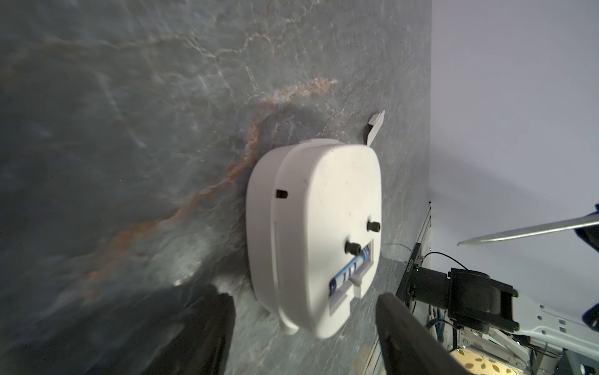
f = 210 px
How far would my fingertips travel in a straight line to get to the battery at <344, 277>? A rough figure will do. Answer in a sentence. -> The battery at <344, 277> sits 1in from the gripper's fingertips.
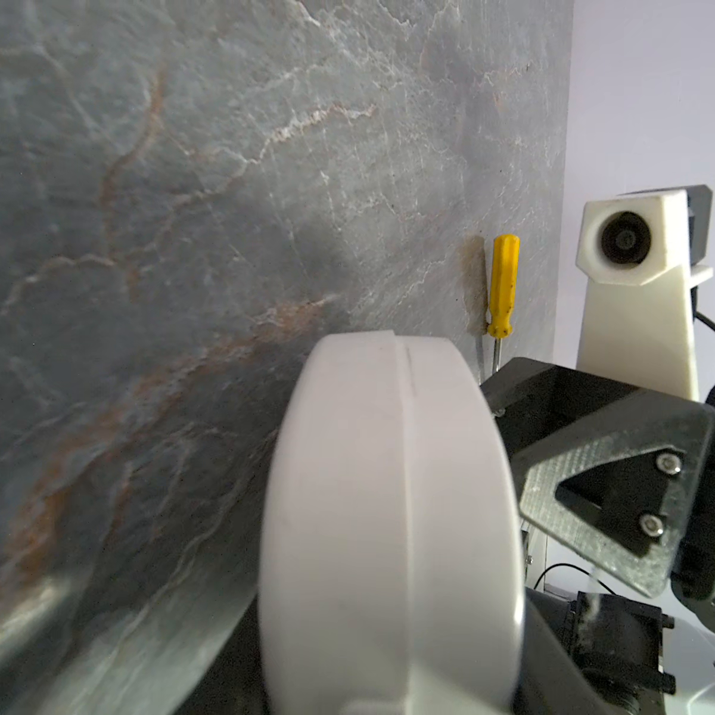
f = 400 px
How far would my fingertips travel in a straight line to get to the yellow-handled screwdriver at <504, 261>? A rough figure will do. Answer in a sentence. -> The yellow-handled screwdriver at <504, 261> sits 9in from the gripper's fingertips.
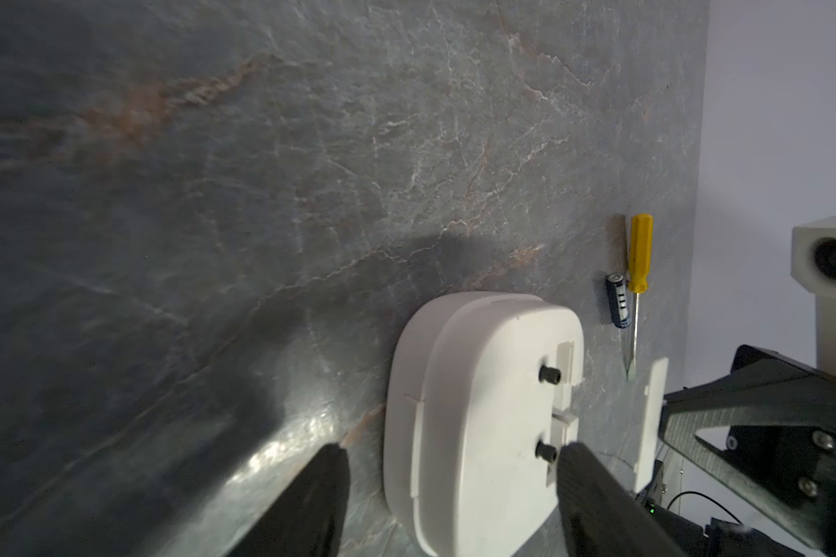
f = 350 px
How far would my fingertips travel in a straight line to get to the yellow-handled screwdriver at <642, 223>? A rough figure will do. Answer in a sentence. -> The yellow-handled screwdriver at <642, 223> sits 11in from the gripper's fingertips.
